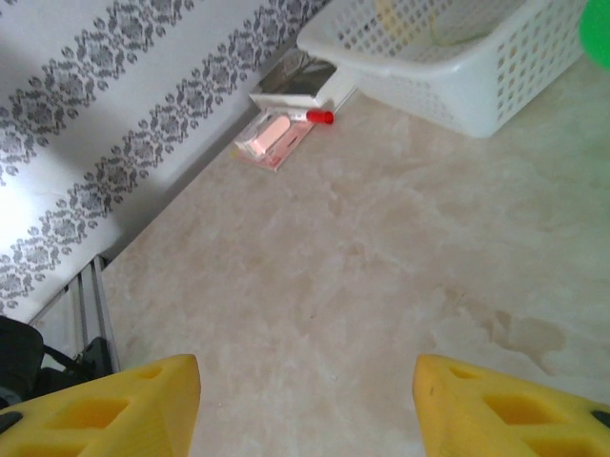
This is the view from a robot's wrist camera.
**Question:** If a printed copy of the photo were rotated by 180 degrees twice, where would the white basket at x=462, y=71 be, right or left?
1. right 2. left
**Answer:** 1

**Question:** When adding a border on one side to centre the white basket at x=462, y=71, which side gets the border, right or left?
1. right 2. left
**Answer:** 1

